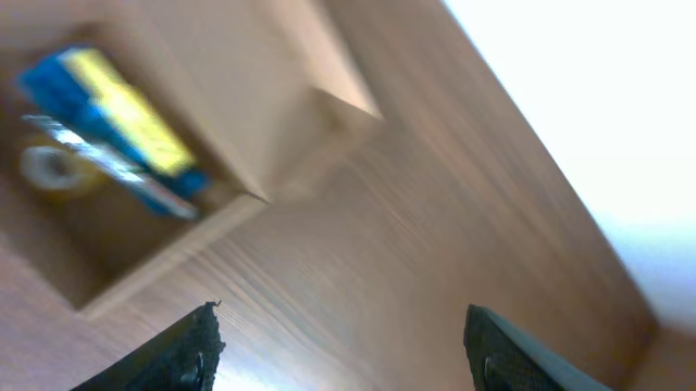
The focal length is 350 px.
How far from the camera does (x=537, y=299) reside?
52.6cm

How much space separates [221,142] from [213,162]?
98 millimetres

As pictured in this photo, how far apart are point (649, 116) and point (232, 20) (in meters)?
0.440

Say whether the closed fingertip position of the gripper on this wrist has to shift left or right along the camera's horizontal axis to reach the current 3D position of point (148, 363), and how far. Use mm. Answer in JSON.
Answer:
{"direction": "left", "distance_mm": 35}

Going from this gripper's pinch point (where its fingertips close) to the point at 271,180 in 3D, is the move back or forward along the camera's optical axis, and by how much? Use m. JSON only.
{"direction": "forward", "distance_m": 0.175}

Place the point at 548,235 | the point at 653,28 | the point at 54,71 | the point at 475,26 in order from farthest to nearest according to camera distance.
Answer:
the point at 548,235, the point at 475,26, the point at 653,28, the point at 54,71

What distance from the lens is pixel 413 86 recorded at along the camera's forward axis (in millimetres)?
427

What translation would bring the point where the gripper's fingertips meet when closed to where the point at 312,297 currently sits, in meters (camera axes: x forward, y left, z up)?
(0.291, 0.035, -0.078)

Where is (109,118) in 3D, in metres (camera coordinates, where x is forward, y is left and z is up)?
(0.280, 0.188, 0.060)

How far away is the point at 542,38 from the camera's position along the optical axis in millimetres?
397

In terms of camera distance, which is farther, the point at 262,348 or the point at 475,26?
the point at 475,26

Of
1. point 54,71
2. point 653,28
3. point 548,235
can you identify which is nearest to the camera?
point 54,71

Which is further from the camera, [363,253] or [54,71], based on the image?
[363,253]

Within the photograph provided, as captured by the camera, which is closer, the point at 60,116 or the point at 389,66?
the point at 60,116

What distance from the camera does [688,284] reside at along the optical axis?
0.544 meters

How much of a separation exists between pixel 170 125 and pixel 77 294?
159 millimetres

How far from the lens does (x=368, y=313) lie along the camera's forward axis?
414 mm

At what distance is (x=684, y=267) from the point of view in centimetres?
52.3

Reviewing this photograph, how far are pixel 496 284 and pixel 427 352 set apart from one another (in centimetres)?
13.7

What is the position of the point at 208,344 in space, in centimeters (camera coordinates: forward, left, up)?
(8.7, 3.4, -3.8)

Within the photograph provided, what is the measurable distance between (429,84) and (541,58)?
0.438 feet

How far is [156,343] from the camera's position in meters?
0.070

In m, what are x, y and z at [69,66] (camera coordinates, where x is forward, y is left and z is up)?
(0.278, 0.219, 0.102)

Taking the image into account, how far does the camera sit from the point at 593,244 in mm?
574

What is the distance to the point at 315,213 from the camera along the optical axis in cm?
38.4

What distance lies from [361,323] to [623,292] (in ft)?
1.675

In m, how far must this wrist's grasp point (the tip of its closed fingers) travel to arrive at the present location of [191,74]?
0.222
